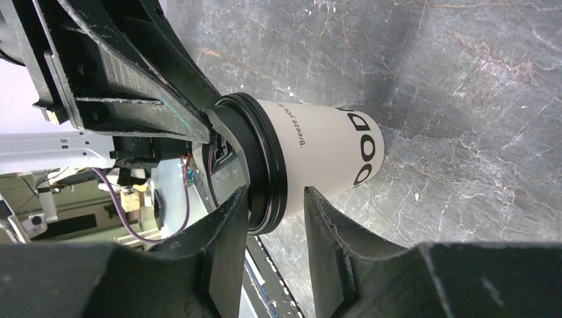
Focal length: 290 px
left/right distance from the fingertips to the coffee at [325, 149]
In centimetres, please. Return JSON. Use signs: + is right.
=> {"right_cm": 2.9}
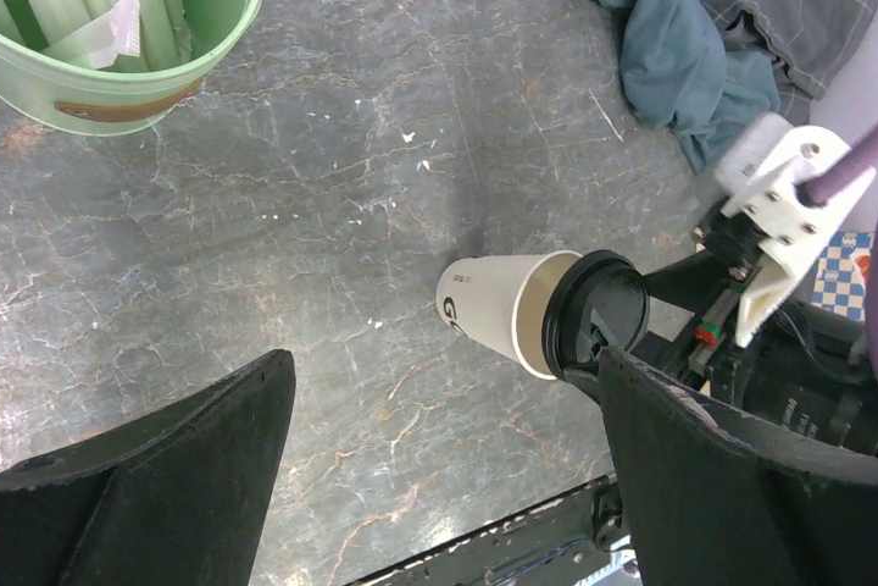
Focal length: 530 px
left/right distance from the fingertips to the green mug at [96, 61]
In centimetres, please. Return JSON. Use signs: + is right.
=> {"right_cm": -10.9}
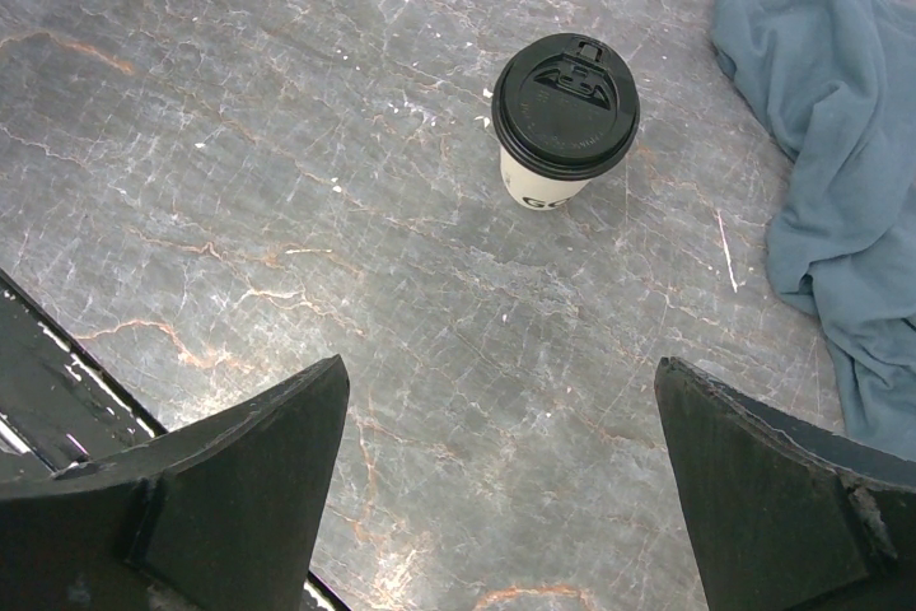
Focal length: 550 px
left/right distance from the fingertips to the coffee at [564, 119]
In centimetres, please. Return JSON. Count right as positive.
=> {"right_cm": 3.5}
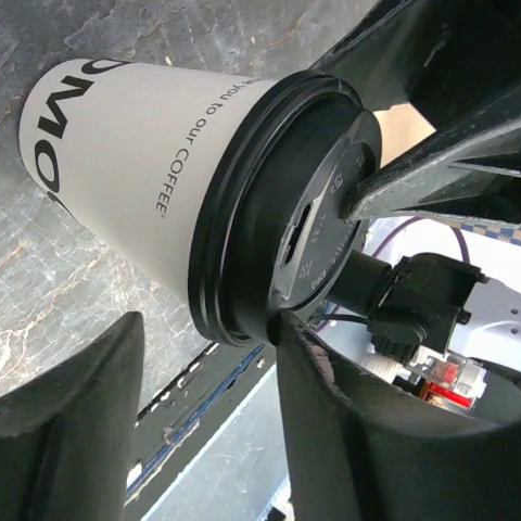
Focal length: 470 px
left/right distance from the fingertips to the coffee at [148, 163]
In centimetres, please. Return JSON. Use signs: + is right.
=> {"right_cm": -1.7}
